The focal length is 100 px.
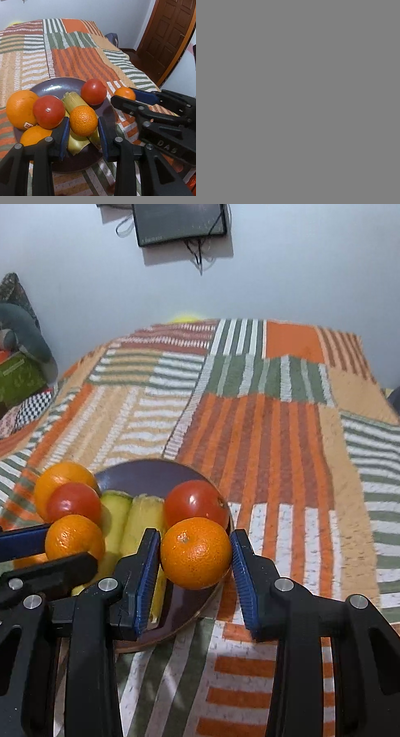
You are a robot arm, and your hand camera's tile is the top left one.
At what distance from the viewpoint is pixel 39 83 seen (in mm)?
217

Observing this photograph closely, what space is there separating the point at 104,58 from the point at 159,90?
0.844ft

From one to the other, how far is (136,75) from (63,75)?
0.805ft

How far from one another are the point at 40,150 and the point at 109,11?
1609 millimetres

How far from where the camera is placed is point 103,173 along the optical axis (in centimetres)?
13.7

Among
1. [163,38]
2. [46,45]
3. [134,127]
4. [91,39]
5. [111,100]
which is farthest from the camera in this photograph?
[163,38]

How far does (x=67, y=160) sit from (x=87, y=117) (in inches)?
3.60

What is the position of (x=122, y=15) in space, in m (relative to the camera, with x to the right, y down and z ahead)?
(0.437, -1.266, 1.211)

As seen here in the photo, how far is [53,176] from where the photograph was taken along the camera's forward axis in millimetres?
118

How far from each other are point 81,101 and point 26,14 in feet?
3.83

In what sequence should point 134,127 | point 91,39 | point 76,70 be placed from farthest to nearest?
point 91,39 > point 76,70 > point 134,127

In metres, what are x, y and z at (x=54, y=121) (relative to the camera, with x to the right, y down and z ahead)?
(-0.055, 0.031, 0.123)

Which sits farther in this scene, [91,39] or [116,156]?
[91,39]

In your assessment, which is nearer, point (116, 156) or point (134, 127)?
point (116, 156)

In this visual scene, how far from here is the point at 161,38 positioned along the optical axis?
141.3 cm

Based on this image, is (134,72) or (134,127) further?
(134,72)

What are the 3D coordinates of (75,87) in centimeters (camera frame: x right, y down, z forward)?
(-4.8, -2.4, 22.1)

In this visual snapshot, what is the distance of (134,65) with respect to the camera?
1747 millimetres

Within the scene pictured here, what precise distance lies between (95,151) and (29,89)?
0.625 ft

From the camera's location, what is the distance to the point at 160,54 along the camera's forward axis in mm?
1565

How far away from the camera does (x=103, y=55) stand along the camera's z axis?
0.37 meters

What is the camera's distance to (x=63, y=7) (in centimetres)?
77.4

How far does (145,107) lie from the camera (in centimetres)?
10.9
